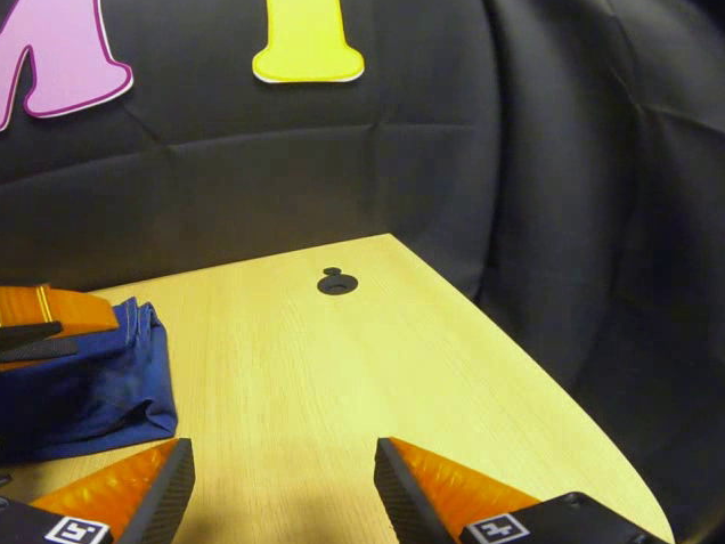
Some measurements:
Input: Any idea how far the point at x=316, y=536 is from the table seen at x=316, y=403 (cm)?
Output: About 13.7 cm
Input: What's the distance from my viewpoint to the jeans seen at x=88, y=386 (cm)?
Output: About 26.2 cm
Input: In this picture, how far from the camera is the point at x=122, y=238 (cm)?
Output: About 45.0 cm
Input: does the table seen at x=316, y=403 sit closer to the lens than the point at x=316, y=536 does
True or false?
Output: False
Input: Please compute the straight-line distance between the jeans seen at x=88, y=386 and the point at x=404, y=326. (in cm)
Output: About 34.2 cm
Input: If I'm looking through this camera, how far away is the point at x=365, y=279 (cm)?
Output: About 49.9 cm
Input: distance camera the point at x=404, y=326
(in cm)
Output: About 40.3 cm
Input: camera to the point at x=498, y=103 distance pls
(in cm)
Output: About 58.4 cm
